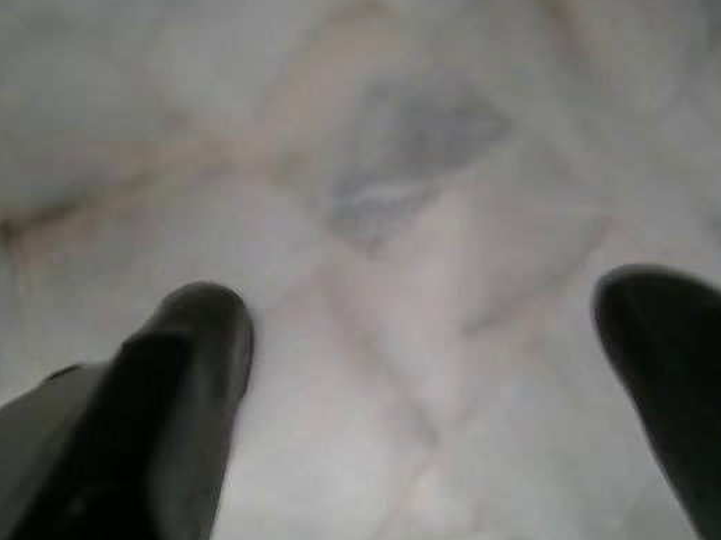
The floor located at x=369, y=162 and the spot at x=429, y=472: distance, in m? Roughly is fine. 0.37 meters
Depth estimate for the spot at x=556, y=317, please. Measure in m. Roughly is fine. 0.70 meters
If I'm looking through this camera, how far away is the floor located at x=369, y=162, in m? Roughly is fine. 0.66 meters
